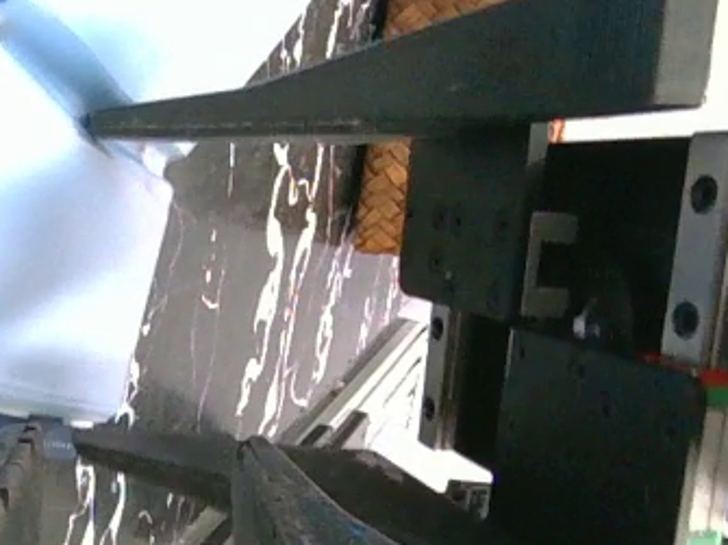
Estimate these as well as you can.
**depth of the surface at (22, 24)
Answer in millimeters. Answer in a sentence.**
From the lens, the surface at (22, 24) is about 170 millimeters away.

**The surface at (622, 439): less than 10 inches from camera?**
Yes.

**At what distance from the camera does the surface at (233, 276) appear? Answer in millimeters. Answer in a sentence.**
The camera is separated from the surface at (233, 276) by 334 millimeters.

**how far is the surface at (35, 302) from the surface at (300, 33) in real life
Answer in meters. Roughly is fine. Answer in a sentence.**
Measured point to point, the surface at (300, 33) and the surface at (35, 302) are 0.19 meters apart.

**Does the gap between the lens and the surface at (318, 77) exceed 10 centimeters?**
Yes.

